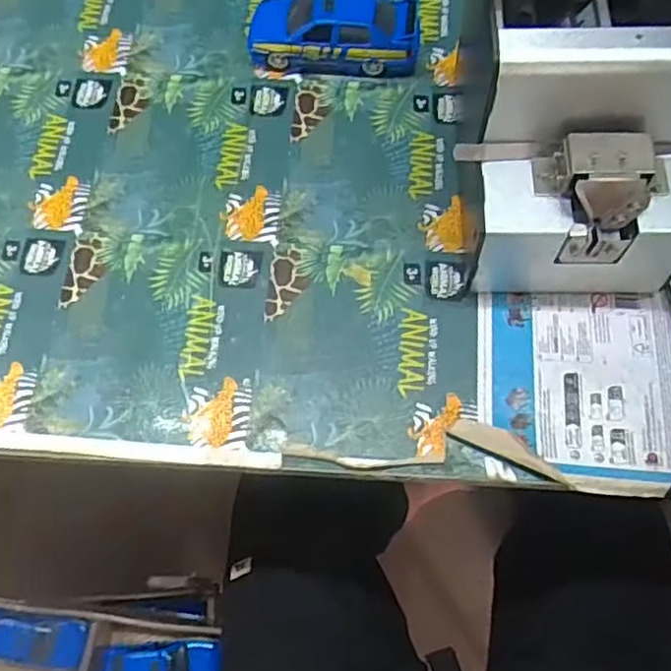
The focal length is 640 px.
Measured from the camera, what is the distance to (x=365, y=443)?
15.45 inches

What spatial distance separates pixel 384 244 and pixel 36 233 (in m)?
0.248

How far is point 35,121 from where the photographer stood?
0.500 metres

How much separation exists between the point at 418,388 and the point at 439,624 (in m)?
0.793

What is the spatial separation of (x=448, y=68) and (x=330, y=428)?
0.980 ft

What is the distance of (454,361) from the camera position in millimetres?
410

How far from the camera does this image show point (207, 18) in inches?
20.95

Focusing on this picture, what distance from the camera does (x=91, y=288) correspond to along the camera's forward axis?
44.4 cm

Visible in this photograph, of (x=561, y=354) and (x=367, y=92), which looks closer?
(x=561, y=354)

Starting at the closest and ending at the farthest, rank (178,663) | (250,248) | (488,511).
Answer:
(250,248), (178,663), (488,511)

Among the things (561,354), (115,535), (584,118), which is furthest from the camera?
(115,535)

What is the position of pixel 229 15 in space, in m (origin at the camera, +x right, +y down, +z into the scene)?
(-0.088, -0.267, 0.532)

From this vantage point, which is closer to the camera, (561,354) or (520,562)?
(561,354)

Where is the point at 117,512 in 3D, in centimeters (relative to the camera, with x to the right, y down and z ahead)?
(-40.0, 32.4, 119.8)

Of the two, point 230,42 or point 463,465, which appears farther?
point 230,42

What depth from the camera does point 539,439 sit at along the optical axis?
15.24 inches

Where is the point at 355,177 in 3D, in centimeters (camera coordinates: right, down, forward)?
(1.5, -11.5, 46.7)

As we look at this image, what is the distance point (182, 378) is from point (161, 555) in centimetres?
88.8

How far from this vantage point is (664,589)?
52.1cm

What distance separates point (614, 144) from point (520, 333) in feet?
0.426

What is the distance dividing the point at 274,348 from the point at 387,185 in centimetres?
14.7

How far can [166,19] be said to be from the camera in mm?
536

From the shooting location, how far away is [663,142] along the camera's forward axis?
370mm
